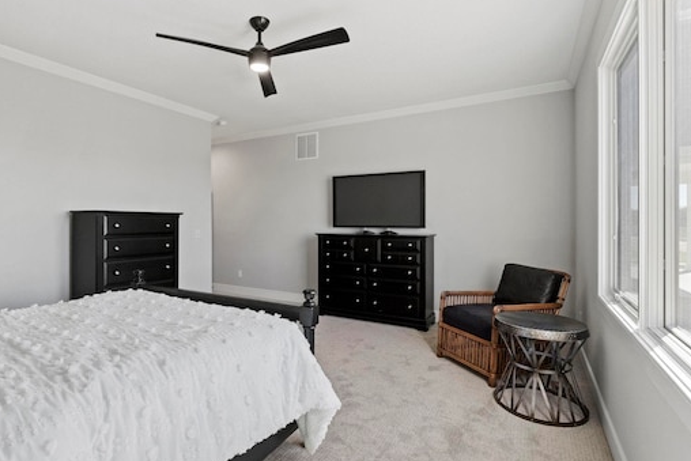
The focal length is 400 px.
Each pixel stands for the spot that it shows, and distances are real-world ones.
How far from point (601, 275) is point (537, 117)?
2182mm

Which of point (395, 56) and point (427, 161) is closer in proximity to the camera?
point (395, 56)

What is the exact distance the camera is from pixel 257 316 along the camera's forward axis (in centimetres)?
208

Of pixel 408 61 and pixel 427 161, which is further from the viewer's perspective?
pixel 427 161

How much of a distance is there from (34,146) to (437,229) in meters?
4.23

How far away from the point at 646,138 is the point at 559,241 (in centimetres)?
266

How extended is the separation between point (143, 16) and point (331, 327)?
137 inches

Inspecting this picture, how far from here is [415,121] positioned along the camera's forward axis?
16.3 ft

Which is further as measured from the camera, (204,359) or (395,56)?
(395,56)

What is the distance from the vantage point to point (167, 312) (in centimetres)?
215

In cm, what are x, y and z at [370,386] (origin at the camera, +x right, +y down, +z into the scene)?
(18, 115, 299)

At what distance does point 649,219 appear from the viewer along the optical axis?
1.84m

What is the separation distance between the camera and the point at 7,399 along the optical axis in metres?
1.10

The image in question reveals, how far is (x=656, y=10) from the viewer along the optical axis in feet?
5.97

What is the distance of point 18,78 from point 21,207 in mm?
1109

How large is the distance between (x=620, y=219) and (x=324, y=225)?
3.62m

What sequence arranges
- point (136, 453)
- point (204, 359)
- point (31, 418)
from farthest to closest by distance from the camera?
point (204, 359) → point (136, 453) → point (31, 418)

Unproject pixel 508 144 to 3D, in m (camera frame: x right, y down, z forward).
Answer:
(1.80, -0.96, 4.51)

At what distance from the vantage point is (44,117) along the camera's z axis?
3359 mm

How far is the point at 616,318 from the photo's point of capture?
225 centimetres

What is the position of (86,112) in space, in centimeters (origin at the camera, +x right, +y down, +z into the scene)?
(-257, -117, 370)

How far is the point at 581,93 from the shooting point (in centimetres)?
362

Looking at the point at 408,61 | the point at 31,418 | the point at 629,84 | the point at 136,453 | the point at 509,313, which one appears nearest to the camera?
the point at 31,418
